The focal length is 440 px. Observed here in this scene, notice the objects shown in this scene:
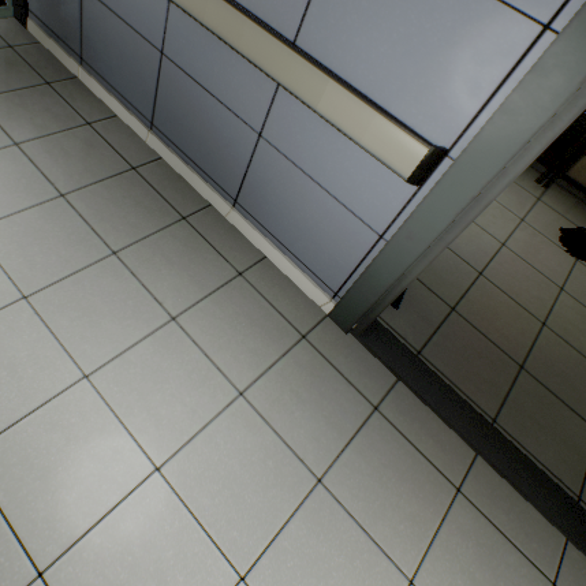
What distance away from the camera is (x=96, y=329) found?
1.99 m

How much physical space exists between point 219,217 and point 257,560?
5.85 ft

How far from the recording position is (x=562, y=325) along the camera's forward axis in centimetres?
329

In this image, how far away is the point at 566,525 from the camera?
2358 mm

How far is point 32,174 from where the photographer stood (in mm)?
2325

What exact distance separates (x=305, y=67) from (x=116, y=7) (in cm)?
145

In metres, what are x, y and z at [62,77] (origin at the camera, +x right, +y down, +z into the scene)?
(-1.69, -1.58, 2.88)

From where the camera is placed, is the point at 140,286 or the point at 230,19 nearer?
the point at 230,19

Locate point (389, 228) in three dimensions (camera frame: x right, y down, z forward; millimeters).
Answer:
(430, -304, 2055)

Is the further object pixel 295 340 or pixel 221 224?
pixel 221 224

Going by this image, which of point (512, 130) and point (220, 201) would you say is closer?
point (512, 130)

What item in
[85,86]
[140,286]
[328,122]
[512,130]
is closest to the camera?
[512,130]

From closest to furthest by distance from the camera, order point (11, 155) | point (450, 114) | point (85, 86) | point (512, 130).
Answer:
point (512, 130) < point (450, 114) < point (11, 155) < point (85, 86)

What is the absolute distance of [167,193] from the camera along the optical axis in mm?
2632

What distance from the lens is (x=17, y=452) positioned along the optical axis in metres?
1.61

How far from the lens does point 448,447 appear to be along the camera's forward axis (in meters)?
2.38

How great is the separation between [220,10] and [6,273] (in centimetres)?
162

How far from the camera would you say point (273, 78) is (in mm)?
1933

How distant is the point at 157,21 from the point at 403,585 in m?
2.94

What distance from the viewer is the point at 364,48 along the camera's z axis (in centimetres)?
170

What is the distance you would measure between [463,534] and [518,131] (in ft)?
5.64

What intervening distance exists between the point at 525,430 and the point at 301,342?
4.31 ft

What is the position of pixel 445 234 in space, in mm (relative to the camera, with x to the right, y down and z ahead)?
(621, -255, 1900)
